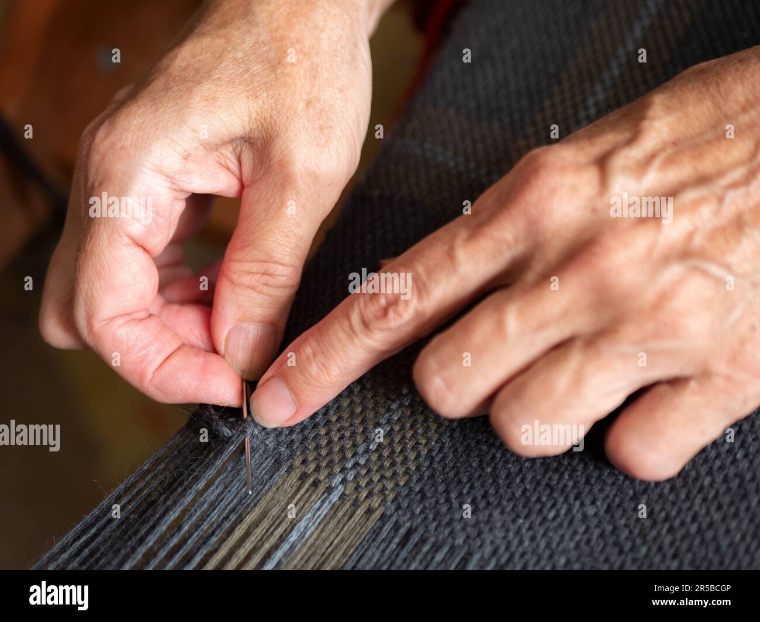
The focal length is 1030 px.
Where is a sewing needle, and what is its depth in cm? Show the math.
Pixel: (247, 436)
Edges: (244, 379), (250, 493)
Size in pixels = sqrt((250 - 244)^2 + (493 - 379)^2) = 114 px
Physical size ≈ 3.1 cm
Distance = focal length * physical size / size in pixels = 1030 * 3.1 / 114 = 28.0 cm
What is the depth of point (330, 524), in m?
0.263
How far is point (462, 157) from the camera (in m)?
0.322
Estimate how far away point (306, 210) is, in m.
0.288
